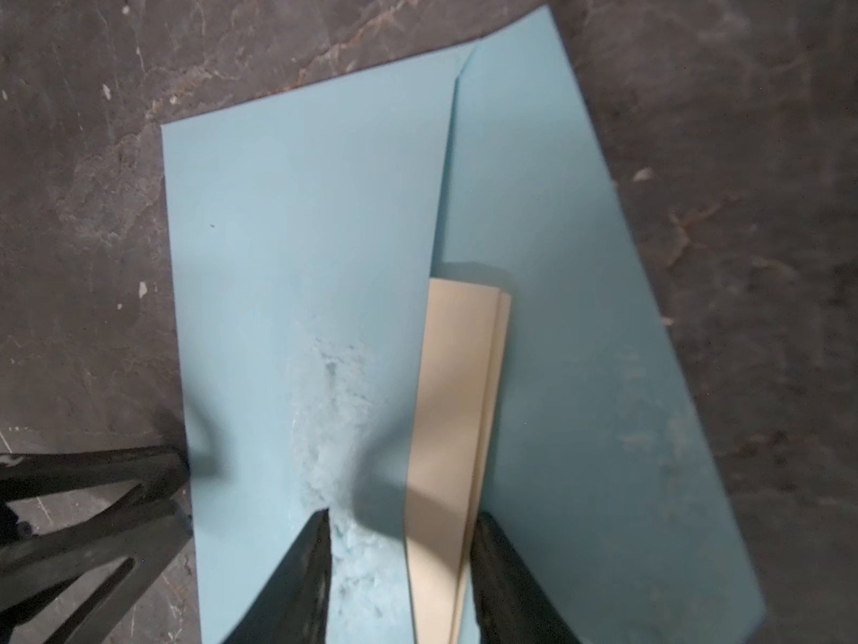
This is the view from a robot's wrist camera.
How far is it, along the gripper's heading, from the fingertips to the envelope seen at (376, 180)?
4.0 cm
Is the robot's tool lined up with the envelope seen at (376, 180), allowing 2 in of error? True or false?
false
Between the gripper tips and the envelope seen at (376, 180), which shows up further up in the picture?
the envelope seen at (376, 180)
